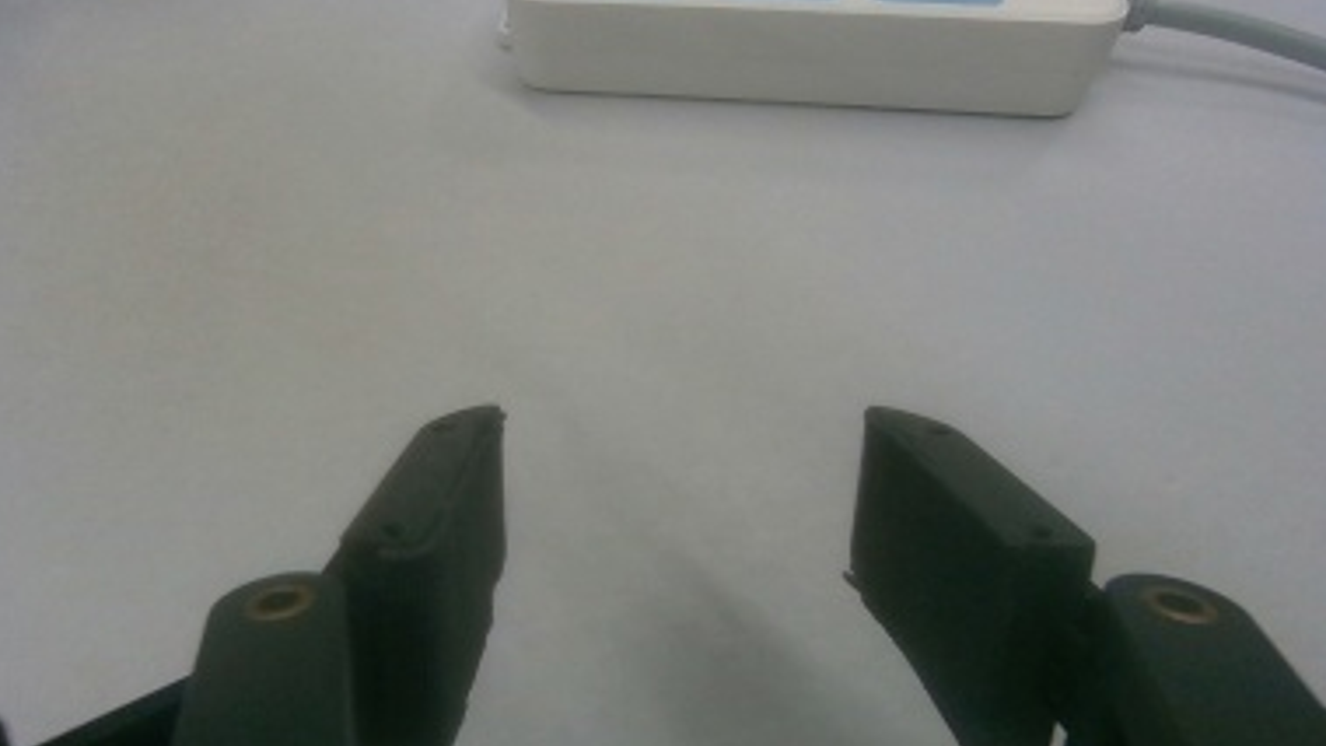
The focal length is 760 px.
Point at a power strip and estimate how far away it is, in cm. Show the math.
Location: (820, 43)
Opposite edges: (516, 52), (1107, 52)
Apparent size = 1107 - 516 = 591 px
True size ≈ 15.9 cm
Distance = focal length * true size / apparent size = 760 * 15.9 / 591 = 20.4 cm
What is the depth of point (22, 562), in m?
0.14
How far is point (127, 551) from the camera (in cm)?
14.3
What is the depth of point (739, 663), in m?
0.13
